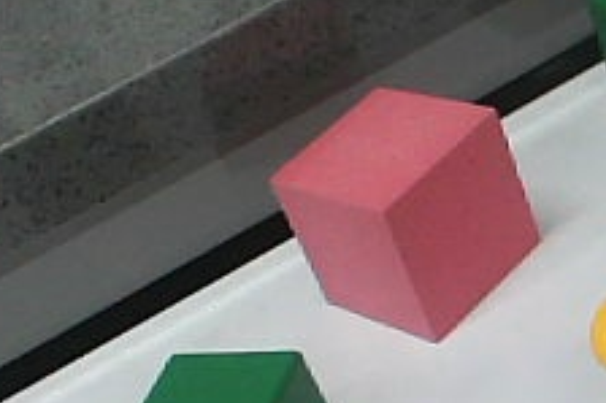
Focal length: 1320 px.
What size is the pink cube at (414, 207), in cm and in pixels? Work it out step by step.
Real span: about 8.7 cm
Opposite edges: (323, 285), (501, 134)
Span in pixels = sqrt((501 - 323)^2 + (285 - 134)^2) = 233 px
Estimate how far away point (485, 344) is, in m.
0.451
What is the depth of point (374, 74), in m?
0.527
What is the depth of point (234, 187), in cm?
53.1
